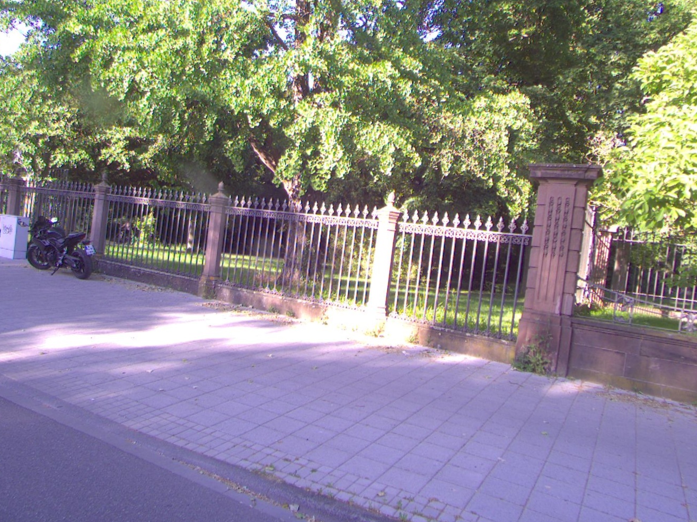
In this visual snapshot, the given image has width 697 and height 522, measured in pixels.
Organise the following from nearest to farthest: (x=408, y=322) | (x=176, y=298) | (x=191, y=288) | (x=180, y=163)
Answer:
(x=408, y=322)
(x=176, y=298)
(x=191, y=288)
(x=180, y=163)

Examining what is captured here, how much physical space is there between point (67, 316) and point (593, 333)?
7.34 m

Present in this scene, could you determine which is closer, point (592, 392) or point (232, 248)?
point (592, 392)

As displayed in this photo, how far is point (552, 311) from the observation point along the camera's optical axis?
7.10 meters

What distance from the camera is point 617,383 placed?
22.4ft

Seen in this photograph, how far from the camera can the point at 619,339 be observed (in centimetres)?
686

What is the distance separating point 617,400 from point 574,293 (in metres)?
1.43

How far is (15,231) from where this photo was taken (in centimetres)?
1266

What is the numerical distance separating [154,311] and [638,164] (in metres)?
7.26

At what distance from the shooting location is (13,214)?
1365 cm

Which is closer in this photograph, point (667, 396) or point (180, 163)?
point (667, 396)

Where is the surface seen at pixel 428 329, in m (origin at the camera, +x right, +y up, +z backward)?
(1.20, -1.01, -8.05)

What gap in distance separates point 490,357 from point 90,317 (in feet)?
19.2

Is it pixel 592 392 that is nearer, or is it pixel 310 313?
pixel 592 392

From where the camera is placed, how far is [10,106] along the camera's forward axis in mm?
15692

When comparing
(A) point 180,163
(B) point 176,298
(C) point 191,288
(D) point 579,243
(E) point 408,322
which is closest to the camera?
(D) point 579,243

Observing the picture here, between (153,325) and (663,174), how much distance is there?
6.59 meters

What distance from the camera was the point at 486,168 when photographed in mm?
9766

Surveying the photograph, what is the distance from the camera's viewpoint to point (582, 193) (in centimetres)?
703

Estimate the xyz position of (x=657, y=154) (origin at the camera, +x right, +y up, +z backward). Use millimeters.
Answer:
(3537, 1182, -6157)

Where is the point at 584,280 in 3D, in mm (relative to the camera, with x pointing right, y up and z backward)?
(3150, -252, -7152)

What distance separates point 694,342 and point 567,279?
154 cm

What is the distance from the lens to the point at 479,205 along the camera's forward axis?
74.9 feet
